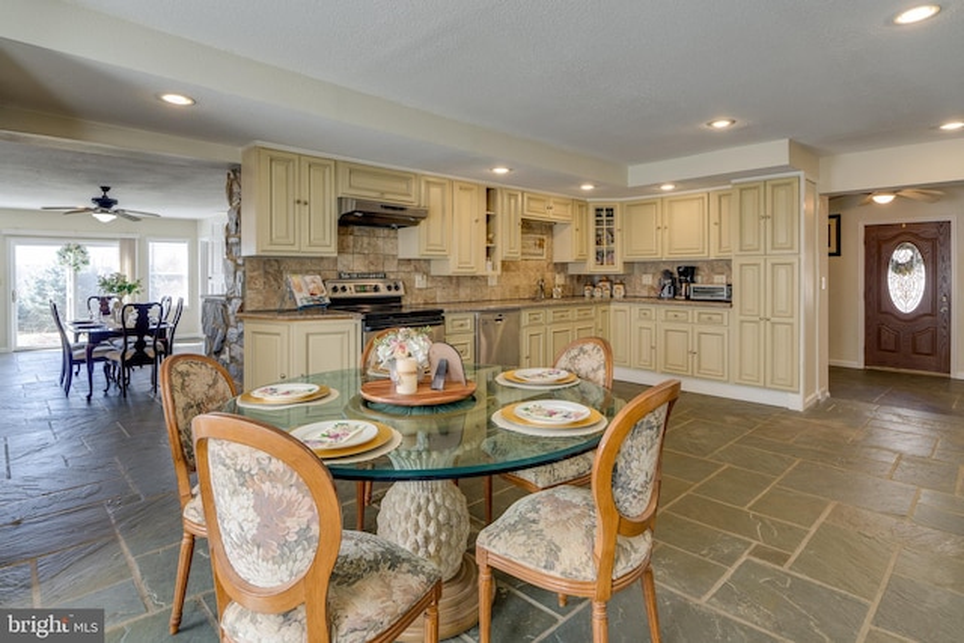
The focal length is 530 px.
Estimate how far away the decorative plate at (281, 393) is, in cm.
201.8
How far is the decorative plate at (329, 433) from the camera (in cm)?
149.5
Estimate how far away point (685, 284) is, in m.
6.035
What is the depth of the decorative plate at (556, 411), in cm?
174.7
